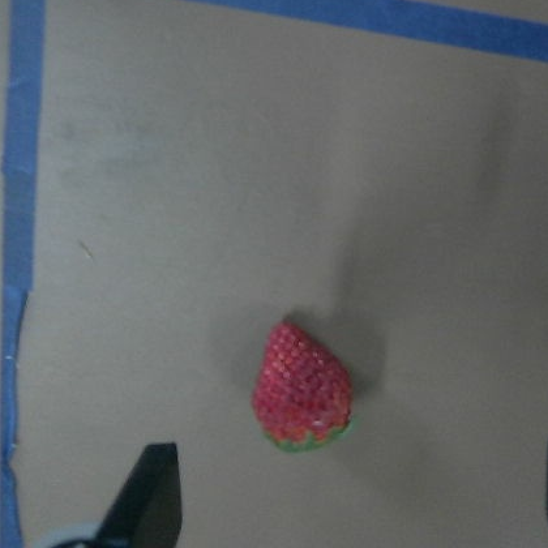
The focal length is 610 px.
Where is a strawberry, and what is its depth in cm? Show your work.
Position in the image: (302, 398)
Edge pixels: (290, 450), (318, 343)
Size in the image = √((318 - 290)² + (450 - 343)²) = 111 px
True size ≈ 3.3 cm
Depth = focal length × true size / size in the image = 610 × 3.3 / 111 = 18.1 cm
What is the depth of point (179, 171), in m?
0.183
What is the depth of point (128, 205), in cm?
18.7
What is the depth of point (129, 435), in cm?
21.4
